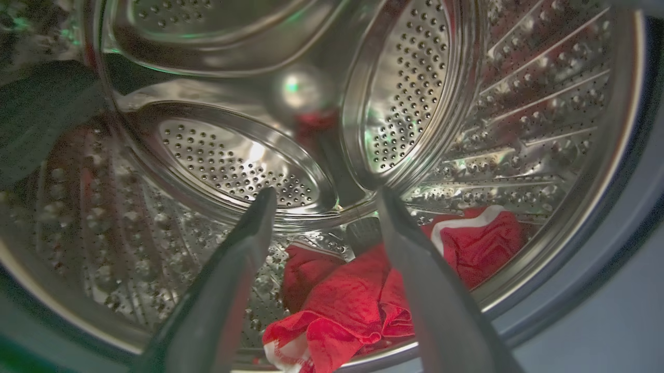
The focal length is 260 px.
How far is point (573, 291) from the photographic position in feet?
0.55

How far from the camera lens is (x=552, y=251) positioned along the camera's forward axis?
0.19 metres

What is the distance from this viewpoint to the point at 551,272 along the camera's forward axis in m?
0.19

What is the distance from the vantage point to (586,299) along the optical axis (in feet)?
0.51

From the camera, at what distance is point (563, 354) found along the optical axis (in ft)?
0.52

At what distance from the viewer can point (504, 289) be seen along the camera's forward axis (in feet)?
0.71

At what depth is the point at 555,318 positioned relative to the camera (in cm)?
17.0

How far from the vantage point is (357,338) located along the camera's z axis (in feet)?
0.77
